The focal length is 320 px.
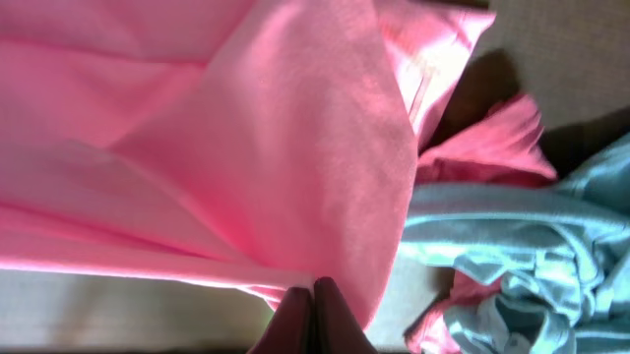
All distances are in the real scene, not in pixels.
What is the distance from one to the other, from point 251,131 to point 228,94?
19 millimetres

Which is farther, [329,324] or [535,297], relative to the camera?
[535,297]

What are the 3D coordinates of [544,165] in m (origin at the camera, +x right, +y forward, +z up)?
(0.127, 0.173, 0.006)

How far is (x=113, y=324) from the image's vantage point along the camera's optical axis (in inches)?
11.75

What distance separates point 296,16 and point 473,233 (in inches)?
5.71

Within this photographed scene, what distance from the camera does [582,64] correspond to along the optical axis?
0.16 m

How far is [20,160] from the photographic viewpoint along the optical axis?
0.509 feet

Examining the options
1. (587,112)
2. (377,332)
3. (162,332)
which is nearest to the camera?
(587,112)

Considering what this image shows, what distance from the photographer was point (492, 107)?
0.568 feet

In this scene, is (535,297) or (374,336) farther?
(374,336)

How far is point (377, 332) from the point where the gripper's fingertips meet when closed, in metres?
0.31

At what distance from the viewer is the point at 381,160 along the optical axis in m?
0.14

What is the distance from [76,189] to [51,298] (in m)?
0.17

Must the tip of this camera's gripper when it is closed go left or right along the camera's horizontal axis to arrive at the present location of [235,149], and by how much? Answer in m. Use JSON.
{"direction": "left", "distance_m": 0.036}

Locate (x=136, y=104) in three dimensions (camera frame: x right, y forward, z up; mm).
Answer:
(-84, 151, 34)

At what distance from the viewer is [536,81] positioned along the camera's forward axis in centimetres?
16.6

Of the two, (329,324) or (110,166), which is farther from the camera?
(110,166)

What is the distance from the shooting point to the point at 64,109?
5.95 inches

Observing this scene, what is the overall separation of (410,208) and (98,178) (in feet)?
0.54

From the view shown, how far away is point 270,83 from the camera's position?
5.55 inches

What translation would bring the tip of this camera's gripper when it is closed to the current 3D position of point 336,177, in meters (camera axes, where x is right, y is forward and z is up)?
(0.011, 0.048, 0.034)

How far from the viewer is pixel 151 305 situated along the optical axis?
28.1cm

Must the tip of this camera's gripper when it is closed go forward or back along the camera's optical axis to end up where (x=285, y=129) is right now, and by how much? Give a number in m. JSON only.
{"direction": "forward", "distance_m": 0.051}

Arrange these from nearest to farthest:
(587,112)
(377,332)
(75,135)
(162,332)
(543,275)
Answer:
(75,135) < (587,112) < (543,275) < (162,332) < (377,332)

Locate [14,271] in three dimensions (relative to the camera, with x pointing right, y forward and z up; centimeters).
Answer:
(-22.1, 23.5, -7.1)

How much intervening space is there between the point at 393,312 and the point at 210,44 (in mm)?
299

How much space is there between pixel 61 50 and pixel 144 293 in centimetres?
20.4
